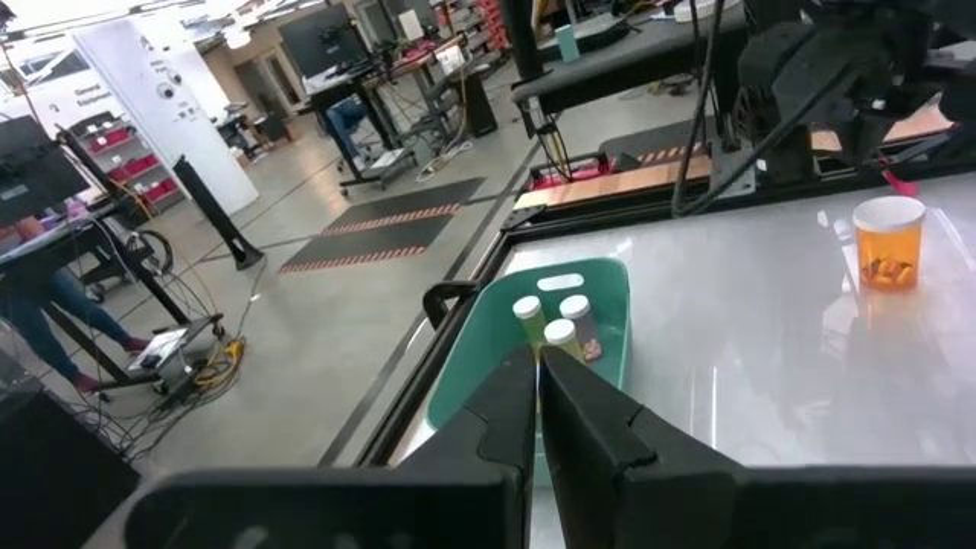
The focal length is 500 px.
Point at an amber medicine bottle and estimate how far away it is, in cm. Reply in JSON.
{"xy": [888, 247], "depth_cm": 38.7}
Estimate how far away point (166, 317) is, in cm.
342.4
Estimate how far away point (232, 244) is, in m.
3.986
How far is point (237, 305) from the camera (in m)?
3.400
